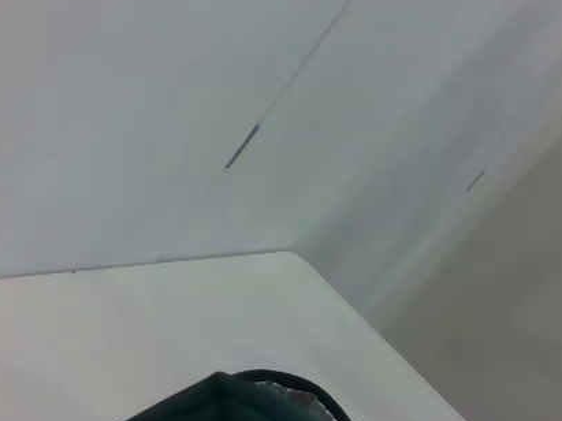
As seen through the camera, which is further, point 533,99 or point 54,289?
point 533,99

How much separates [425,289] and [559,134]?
1.285 ft

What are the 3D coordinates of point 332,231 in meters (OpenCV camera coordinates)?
(0.059, 0.024, 0.951)

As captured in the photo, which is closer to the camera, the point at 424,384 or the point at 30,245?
the point at 30,245

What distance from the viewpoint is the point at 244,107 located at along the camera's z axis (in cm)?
59.1

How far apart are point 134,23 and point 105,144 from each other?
0.284 ft

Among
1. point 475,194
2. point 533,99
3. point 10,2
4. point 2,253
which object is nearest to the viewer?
point 10,2

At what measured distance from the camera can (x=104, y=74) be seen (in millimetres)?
453

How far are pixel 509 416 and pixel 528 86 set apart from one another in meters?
0.769

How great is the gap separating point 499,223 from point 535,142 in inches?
9.60

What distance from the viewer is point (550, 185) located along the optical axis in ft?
5.215

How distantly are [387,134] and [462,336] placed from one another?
90.7 cm

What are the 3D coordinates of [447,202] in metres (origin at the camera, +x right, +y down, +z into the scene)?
(0.254, -0.011, 1.274)

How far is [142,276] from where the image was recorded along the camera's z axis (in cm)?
64.6

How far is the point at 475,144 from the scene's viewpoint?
1.131m

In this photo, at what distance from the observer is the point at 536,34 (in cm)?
96.6

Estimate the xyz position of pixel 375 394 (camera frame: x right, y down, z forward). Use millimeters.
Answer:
(86, 168, 754)

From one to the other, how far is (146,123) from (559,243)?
123.3cm

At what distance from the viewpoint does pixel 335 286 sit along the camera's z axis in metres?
1.156

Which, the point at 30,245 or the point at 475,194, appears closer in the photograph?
the point at 30,245

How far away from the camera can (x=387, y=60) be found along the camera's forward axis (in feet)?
2.347

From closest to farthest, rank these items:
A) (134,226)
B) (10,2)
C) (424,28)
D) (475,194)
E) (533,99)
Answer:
(10,2)
(134,226)
(424,28)
(533,99)
(475,194)

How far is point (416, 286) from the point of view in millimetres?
1620
